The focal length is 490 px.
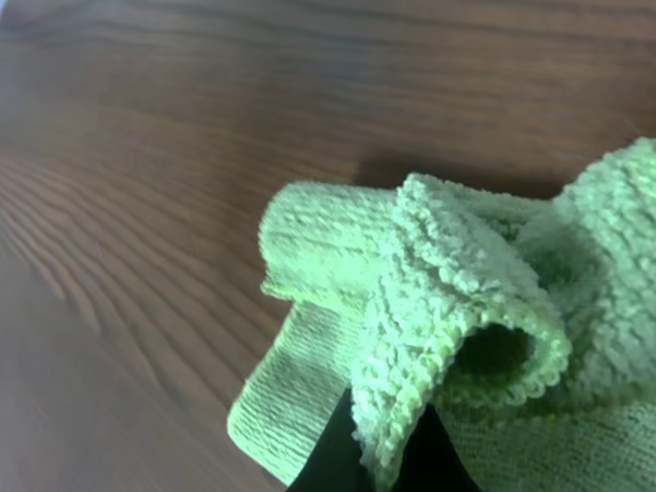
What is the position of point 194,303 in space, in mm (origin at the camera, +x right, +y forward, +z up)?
(-68, 260, -30)

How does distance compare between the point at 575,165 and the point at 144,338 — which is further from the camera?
the point at 144,338

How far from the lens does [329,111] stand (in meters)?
0.23

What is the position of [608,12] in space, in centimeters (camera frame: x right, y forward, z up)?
(9.3, 15.0, 7.8)

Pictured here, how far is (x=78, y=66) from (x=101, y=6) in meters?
0.06

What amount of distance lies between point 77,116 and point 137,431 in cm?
27.6

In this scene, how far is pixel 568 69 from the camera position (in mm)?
156

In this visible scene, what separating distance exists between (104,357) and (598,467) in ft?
0.91

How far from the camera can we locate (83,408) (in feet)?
1.01

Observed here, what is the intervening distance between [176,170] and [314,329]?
16.5 cm

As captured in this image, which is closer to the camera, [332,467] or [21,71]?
[332,467]

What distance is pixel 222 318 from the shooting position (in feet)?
0.80

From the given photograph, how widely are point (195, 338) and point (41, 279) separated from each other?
8.08 inches

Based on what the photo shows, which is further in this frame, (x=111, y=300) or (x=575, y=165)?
(x=111, y=300)

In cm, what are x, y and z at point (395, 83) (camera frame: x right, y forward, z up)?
(2.9, 20.4, 6.9)

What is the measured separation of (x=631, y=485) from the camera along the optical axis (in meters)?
0.11

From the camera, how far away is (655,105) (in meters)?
0.14

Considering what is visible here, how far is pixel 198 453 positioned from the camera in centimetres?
23.3

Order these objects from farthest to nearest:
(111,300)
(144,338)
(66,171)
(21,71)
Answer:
(21,71), (66,171), (111,300), (144,338)

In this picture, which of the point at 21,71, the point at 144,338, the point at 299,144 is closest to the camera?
the point at 299,144

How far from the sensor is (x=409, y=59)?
20.2 cm

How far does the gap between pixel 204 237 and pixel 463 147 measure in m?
0.15

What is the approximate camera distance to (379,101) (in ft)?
0.68
